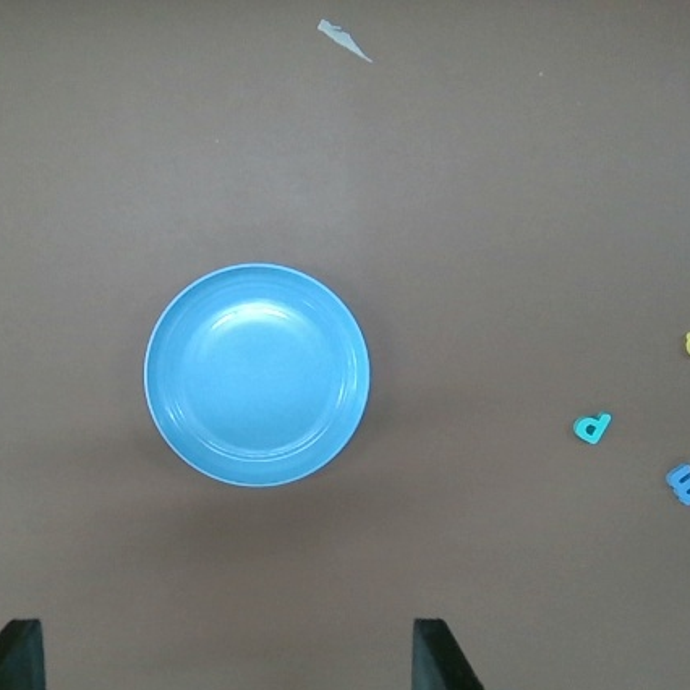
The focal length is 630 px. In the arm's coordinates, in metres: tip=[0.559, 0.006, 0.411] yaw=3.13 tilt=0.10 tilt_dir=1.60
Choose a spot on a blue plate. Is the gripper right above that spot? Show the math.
Blue plate: pixel (258, 355)
Where the gripper would land: (255, 379)
Gap right in the image ~ 0.003 m
Gap up in the image ~ 0.022 m
Image right, in the arm's axes = (cos(yaw), sin(yaw)) = (cos(3.13), sin(3.13)) = (-1.000, 0.012)
Image up, in the arm's axes = (-sin(yaw), cos(yaw)) = (-0.012, -1.000)
Move = gap right * image right + gap up * image up = 0.003 * (-1.000, 0.012) + 0.022 * (-0.012, -1.000) = (-0.003, -0.022) m
New position = tip + move = (0.559, 0.006) + (-0.003, -0.022) = (0.556, -0.016) m
Distance to move = sqrt((-0.003)**2 + (-0.022)**2) = 0.022 m
Lined up (within 0.02 m)? 0.022 >= 0.02, so no
